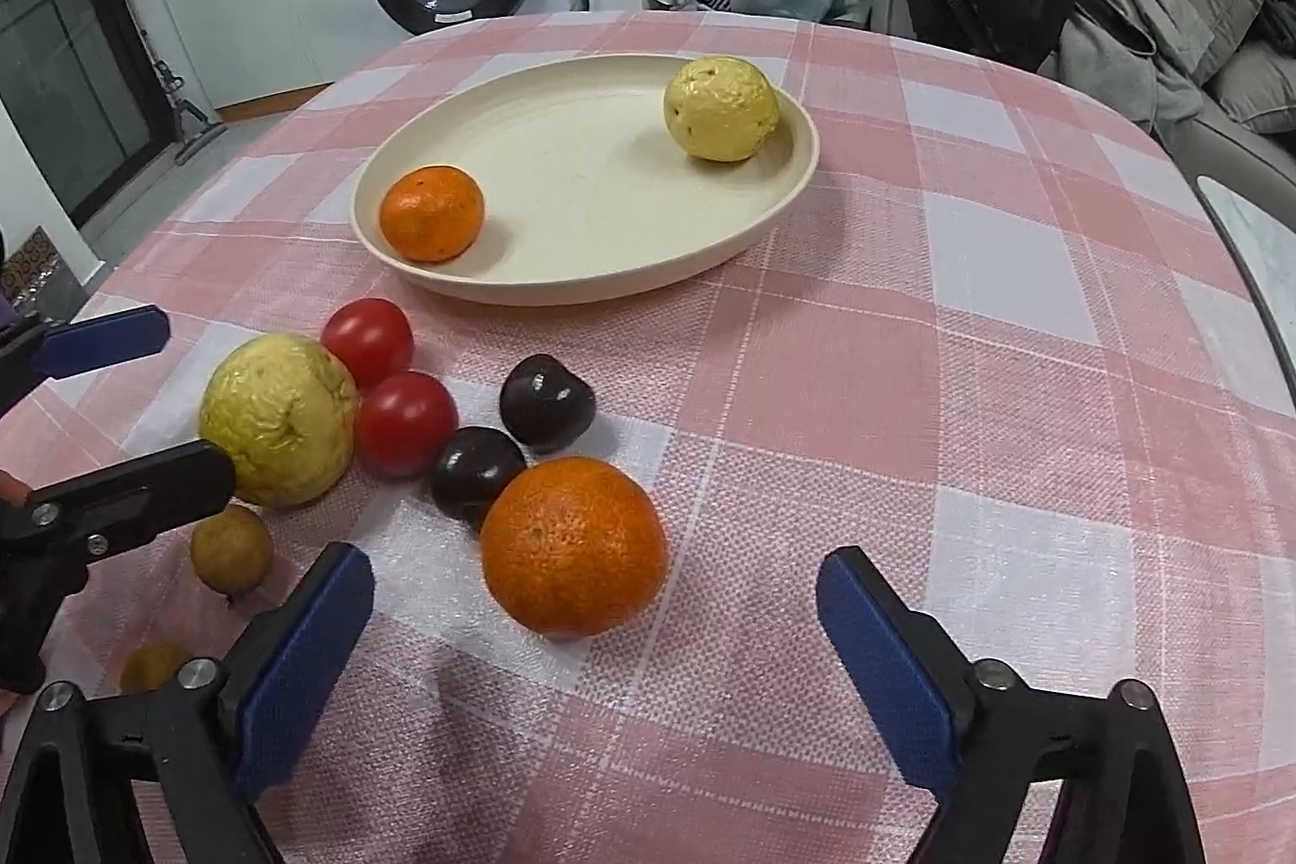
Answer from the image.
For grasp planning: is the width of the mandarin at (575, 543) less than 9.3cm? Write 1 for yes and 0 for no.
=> 1
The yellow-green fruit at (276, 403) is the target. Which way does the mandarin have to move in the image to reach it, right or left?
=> Left
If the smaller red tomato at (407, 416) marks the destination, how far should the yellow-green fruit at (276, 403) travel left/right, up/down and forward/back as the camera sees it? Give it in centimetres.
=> Right: 3.3cm, then down: 0.3cm, then forward: 1.0cm
